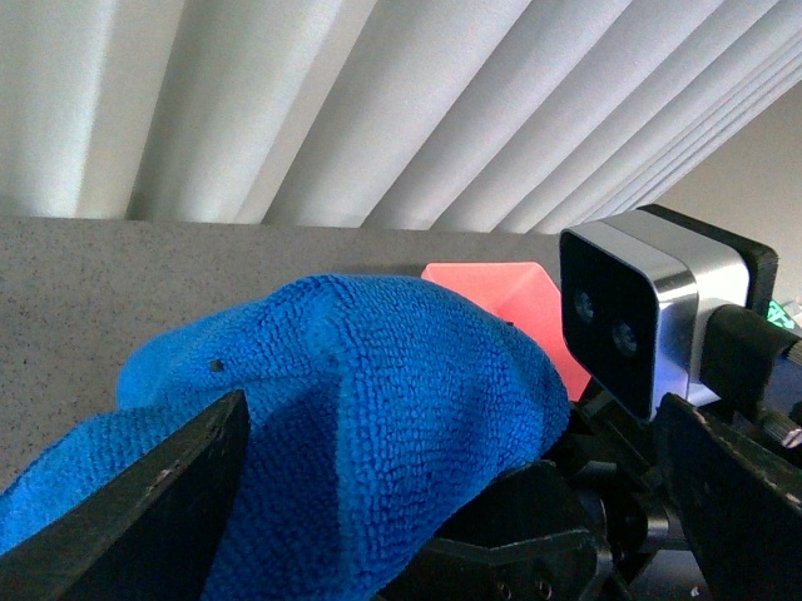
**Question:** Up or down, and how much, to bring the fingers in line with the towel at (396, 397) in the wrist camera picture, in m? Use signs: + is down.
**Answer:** -0.003

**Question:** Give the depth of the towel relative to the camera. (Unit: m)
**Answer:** 0.102

